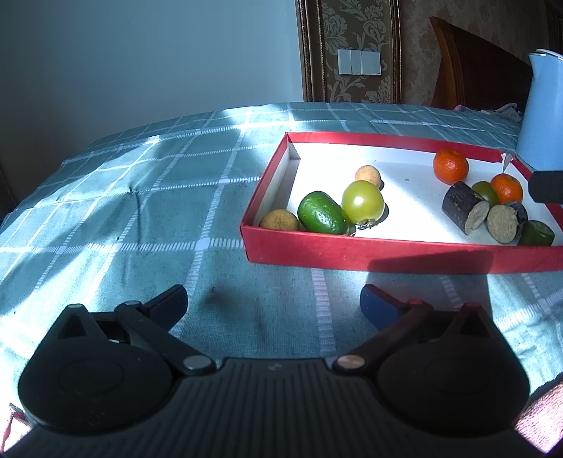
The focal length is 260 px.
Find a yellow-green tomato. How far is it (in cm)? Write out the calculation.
Location: (362, 199)
Opposite edges: (357, 180), (366, 221)
Span in pixels = √((366 − 357)² + (221 − 180)²) = 42 px
True span ≈ 3.2 cm
Distance = focal length × true span ÷ span in pixels = 260 × 3.2 ÷ 42 = 19.8 cm
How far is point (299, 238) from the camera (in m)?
0.16
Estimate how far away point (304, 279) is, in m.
0.17
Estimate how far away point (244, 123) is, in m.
0.49
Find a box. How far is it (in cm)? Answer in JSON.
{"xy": [413, 188], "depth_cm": 24.6}
